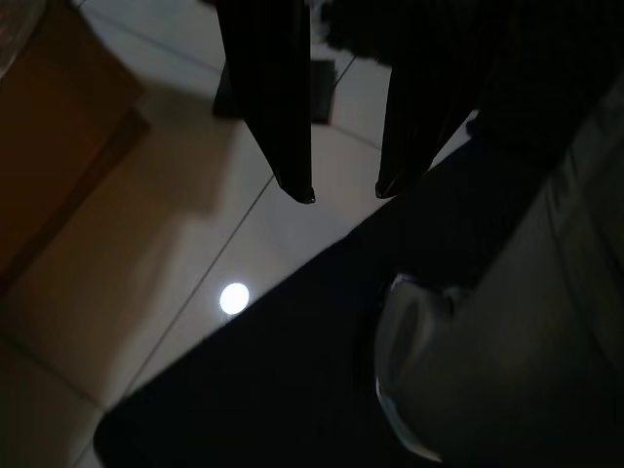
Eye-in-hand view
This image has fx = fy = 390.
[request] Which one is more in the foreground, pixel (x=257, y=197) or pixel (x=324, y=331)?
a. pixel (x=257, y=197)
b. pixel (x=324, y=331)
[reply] b.
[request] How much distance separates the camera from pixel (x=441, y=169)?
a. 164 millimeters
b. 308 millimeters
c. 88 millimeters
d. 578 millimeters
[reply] d.
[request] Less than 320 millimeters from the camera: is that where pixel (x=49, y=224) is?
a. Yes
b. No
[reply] b.
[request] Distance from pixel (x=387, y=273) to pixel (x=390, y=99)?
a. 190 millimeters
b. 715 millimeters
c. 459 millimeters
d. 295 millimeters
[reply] c.
